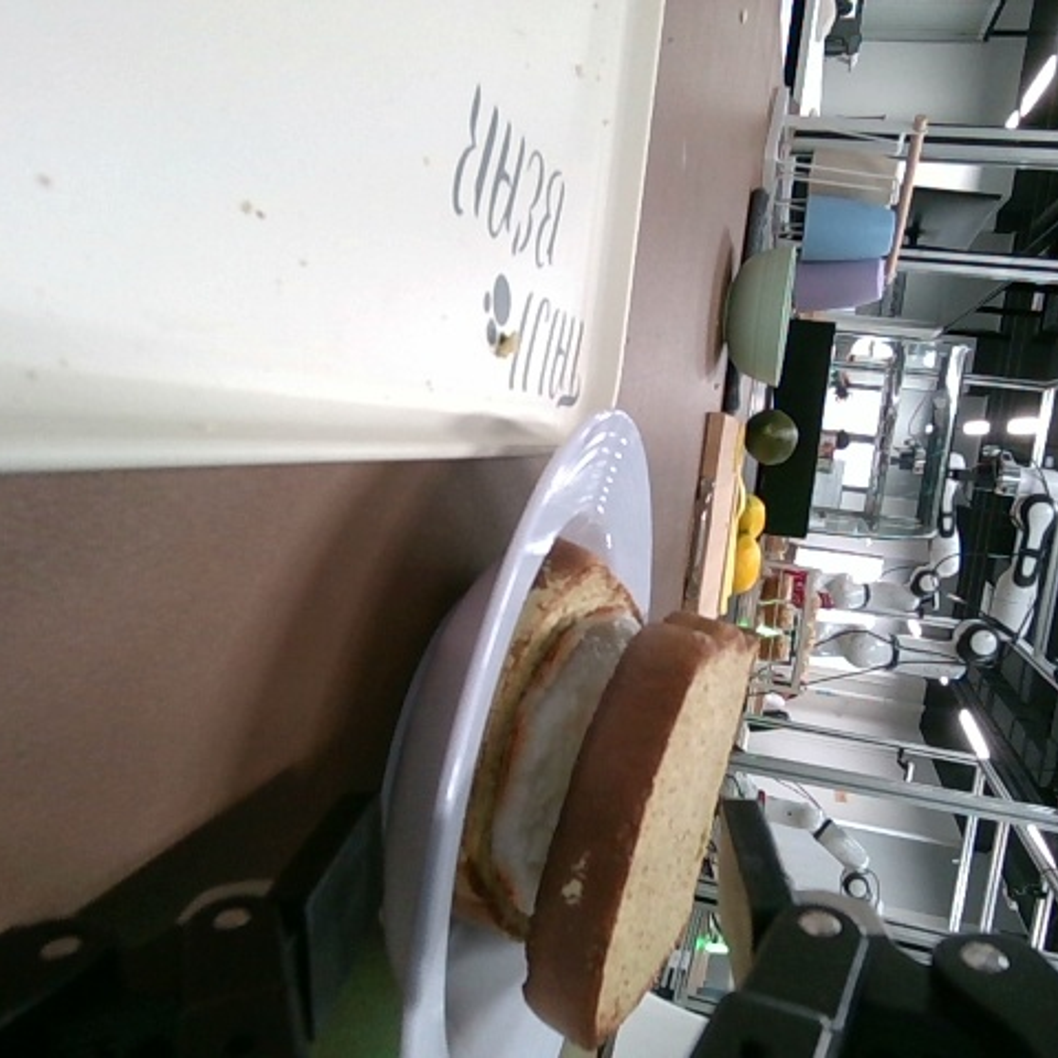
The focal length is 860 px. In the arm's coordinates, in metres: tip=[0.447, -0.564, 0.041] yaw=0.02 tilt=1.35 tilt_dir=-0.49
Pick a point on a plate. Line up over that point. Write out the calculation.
Plate: pixel (472, 1019)
Spot straight below the gripper: (419, 833)
Error right in the picture: about 0.010 m
Error up in the picture: about -0.094 m
Picture right, in the arm's axes = (cos(yaw), sin(yaw)) = (cos(0.02), sin(0.02)) = (1.000, 0.020)
Picture up, in the arm's axes = (-sin(yaw), cos(yaw)) = (-0.020, 1.000)
Move = error right * picture right + error up * picture up = 0.010 * (1.000, 0.020) + (-0.094) * (-0.020, 1.000) = (0.012, -0.094) m
Goal = tip + move = (0.447, -0.564) + (0.012, -0.094) = (0.459, -0.658) m
Length of the move = sqrt(0.012^2 + (-0.094)^2) = 0.095 m
Lined up to begin with (within 0.02 m)? 0.095 >= 0.02, so no
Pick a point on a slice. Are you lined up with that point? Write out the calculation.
Slice: pixel (638, 810)
Spot straight below the gripper: (419, 833)
Error right in the picture: about 0.030 m
Error up in the picture: about -0.018 m (as if seen from straight overhead; perspective puts the point's pixel above the landing spot)
Picture right, in the arm's axes = (cos(yaw), sin(yaw)) = (cos(0.02), sin(0.02)) = (1.000, 0.020)
Picture up, in the arm's axes = (-sin(yaw), cos(yaw)) = (-0.020, 1.000)
Move = error right * picture right + error up * picture up = 0.030 * (1.000, 0.020) + (-0.018) * (-0.020, 1.000) = (0.030, -0.017) m
Goal = tip + move = (0.447, -0.564) + (0.030, -0.017) = (0.477, -0.581) m
Length of the move = sqrt(0.030^2 + (-0.017)^2) = 0.034 m
Lined up (within 0.02 m)? 0.034 >= 0.02, so no
